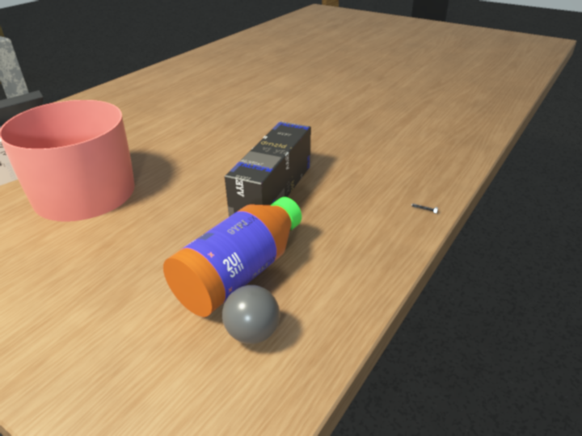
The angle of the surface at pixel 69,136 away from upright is 2°.
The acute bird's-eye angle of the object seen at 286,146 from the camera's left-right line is 67°.
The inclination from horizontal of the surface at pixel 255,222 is 21°.
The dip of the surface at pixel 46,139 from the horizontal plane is 88°.
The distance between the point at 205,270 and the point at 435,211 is 25 cm.
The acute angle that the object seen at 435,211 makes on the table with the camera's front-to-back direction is 64°.
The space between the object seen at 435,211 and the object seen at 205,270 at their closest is 13 cm.
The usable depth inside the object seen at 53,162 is 8 cm.
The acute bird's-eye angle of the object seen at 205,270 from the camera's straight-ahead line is 39°.
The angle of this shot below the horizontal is 36°.
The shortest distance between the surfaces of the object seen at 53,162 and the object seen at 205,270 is 14 cm.
